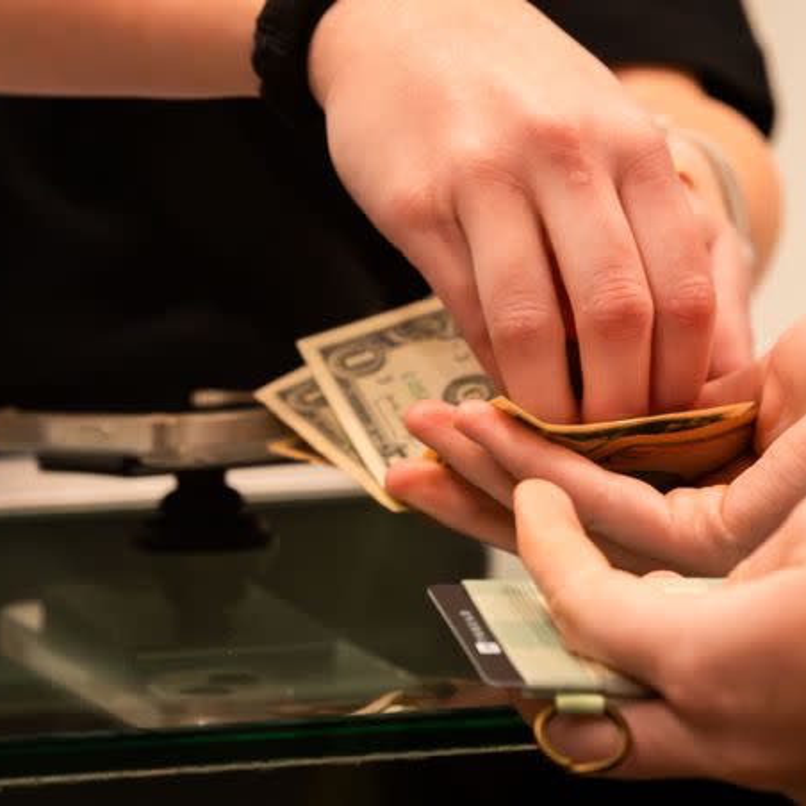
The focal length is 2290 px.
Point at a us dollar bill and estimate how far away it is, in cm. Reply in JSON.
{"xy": [391, 377], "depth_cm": 75.5}
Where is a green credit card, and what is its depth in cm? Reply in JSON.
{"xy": [528, 637], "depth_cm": 52.4}
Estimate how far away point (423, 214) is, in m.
0.668
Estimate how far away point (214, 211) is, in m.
0.917
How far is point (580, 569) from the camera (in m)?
0.517
